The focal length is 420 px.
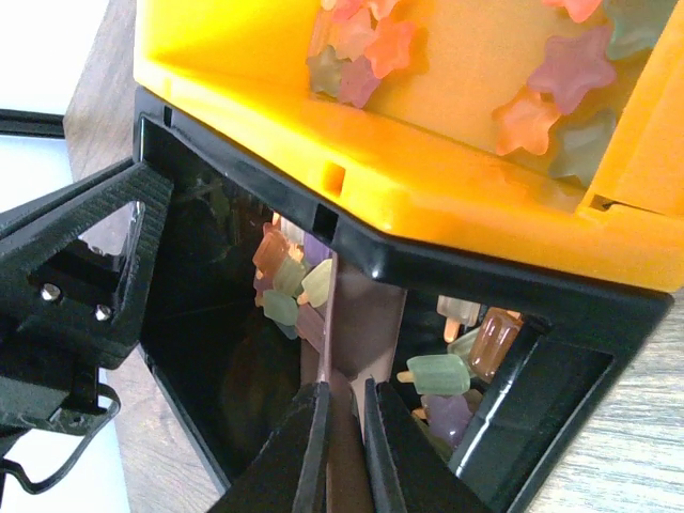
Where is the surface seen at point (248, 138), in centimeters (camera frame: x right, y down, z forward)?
(-2.4, -3.2, 11.1)

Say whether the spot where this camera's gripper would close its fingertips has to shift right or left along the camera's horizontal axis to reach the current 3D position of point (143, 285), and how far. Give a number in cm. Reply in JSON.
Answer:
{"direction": "left", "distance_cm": 8.7}

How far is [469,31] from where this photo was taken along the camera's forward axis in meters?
0.141

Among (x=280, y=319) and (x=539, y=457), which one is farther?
(x=280, y=319)

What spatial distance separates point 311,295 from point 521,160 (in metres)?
0.103

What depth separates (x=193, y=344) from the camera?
0.662 ft

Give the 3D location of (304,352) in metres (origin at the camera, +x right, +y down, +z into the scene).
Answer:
(-0.017, 0.046, 0.202)

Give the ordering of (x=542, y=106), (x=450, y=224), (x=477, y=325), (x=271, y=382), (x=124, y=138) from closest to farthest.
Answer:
1. (x=450, y=224)
2. (x=542, y=106)
3. (x=477, y=325)
4. (x=271, y=382)
5. (x=124, y=138)

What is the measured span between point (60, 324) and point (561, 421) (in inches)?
7.00

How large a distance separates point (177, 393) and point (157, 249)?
0.211ft

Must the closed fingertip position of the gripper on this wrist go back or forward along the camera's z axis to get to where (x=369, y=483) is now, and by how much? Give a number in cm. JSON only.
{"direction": "back", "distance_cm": 2.1}

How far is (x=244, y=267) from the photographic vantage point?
22.9 cm

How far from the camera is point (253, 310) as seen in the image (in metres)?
0.233

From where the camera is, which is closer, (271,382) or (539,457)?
(539,457)

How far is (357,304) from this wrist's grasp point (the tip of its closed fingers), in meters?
0.031

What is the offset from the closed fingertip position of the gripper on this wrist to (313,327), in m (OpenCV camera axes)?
(-0.013, -0.002, 0.095)

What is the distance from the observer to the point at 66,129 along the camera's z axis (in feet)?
1.997

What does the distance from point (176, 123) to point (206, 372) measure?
109 mm

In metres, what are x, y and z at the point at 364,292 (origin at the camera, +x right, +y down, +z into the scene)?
(0.007, 0.010, 0.119)

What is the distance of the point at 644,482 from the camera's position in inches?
4.74

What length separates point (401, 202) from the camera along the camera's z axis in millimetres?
75

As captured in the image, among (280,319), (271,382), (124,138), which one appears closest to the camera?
(271,382)

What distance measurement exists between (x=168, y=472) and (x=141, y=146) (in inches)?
15.51

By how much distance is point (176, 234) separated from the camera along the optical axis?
19.3 centimetres

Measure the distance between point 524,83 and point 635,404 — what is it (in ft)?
0.335

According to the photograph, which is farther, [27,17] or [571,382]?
[27,17]

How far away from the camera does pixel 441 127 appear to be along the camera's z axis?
0.152 meters
